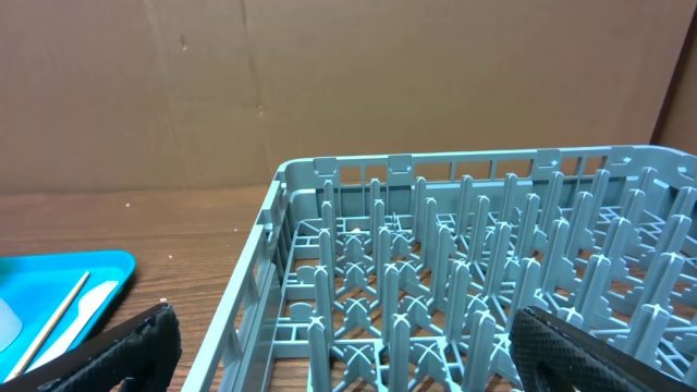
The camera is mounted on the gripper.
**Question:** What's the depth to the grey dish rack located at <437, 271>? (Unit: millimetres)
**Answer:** 333 millimeters

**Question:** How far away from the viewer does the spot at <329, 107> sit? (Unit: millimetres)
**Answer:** 575 millimeters

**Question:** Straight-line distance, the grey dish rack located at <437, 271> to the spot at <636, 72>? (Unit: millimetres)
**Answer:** 504 millimeters

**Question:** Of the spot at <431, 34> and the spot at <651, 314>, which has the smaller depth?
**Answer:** The spot at <651, 314>

